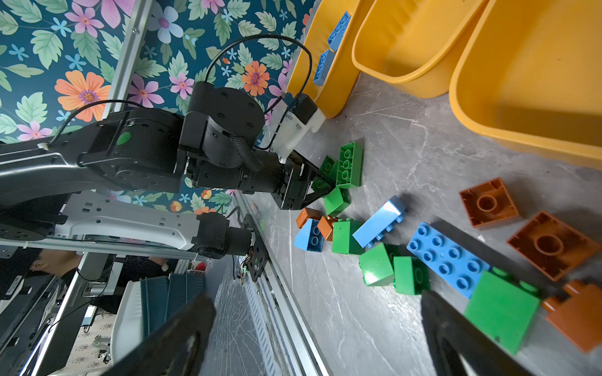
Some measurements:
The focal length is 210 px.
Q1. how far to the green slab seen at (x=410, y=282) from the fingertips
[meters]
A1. I estimate 0.142 m.

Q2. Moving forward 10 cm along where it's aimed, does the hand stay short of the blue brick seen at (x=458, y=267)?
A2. No.

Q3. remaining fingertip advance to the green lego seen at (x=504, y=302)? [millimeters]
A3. Estimated 31 mm.

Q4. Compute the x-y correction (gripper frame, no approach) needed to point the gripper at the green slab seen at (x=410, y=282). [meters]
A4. To line the gripper up with the green slab seen at (x=410, y=282) in its own frame, it should move 0.092 m to the right and 0.081 m down.

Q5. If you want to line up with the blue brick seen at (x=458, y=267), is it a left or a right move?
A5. Should be right.

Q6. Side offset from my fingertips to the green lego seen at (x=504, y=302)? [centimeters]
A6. Roughly 13.3 cm to the right.

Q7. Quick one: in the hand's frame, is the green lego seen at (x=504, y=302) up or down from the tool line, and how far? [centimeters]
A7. The gripper's vertical error to the green lego seen at (x=504, y=302), expressed in its own frame, is 4.8 cm down.

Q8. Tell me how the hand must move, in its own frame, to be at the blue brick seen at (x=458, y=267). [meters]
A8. You'd move 0.125 m to the right, 0.055 m down and 0.067 m forward.

